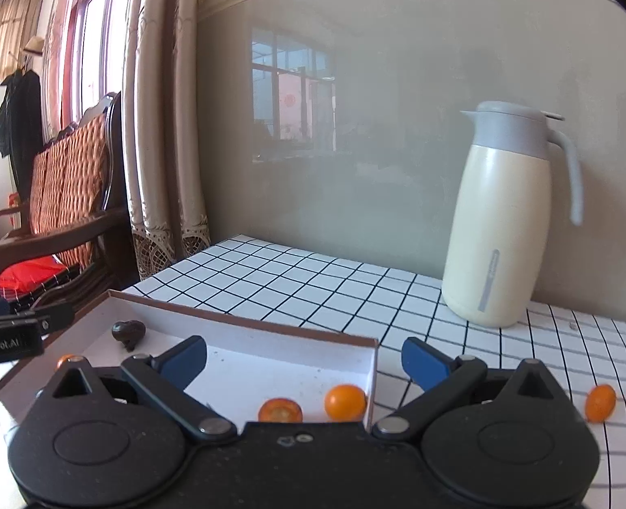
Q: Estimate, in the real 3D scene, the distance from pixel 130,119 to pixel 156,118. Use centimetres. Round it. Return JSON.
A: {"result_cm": 7}
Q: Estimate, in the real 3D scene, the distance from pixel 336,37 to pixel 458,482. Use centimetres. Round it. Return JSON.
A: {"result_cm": 57}
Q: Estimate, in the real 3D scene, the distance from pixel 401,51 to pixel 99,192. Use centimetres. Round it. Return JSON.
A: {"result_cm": 79}
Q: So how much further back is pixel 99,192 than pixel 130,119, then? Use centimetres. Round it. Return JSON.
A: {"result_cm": 13}
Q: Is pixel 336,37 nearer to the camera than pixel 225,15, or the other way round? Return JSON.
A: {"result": "pixel 336,37"}
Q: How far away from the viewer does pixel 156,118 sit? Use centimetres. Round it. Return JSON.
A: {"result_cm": 53}
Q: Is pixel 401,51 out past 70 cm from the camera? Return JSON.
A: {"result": false}
